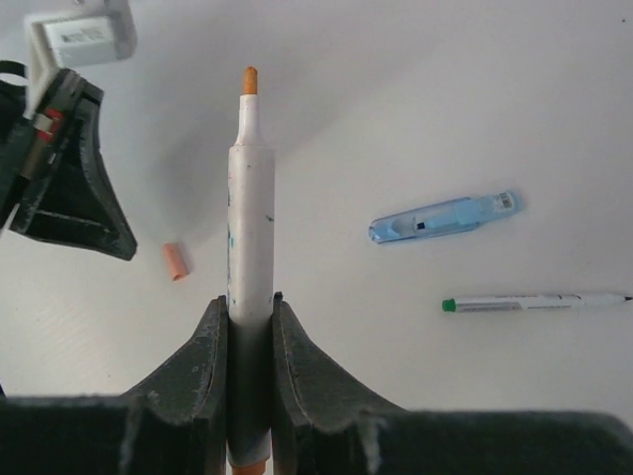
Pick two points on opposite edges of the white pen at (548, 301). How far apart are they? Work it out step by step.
True span ~ 13.7 cm
Endpoints: (442, 305), (632, 298)
Apparent span = sqrt((632 - 442)**2 + (305 - 298)**2) = 190 px
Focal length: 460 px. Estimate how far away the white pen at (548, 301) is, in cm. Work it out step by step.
Distance = focal length * true span / apparent span = 460 * 13.7 / 190 = 33.2 cm
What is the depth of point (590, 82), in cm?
39.2
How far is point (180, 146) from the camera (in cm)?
42.2
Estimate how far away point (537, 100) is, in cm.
39.3
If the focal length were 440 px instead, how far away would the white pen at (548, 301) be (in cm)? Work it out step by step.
Distance = focal length * true span / apparent span = 440 * 13.7 / 190 = 31.7 cm
